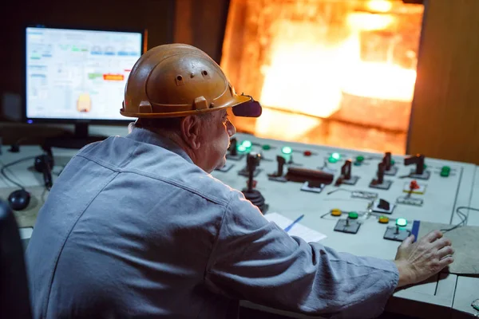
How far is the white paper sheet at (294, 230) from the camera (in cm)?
189.6
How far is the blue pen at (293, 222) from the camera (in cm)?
194.5
